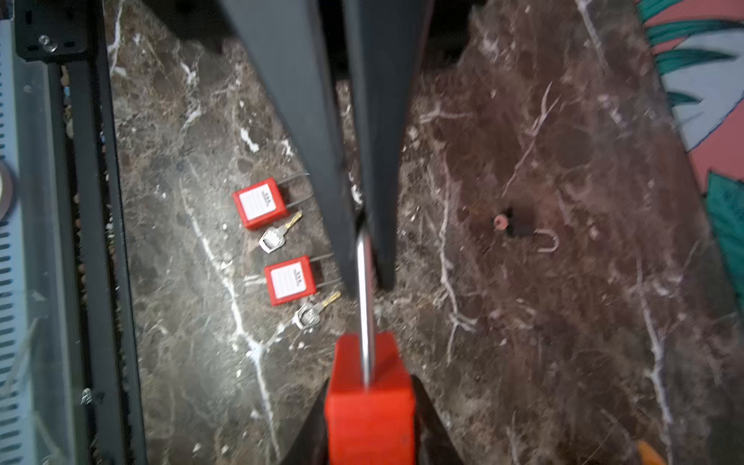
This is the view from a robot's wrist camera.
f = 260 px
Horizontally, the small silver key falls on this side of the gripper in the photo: left
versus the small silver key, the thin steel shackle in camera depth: closer
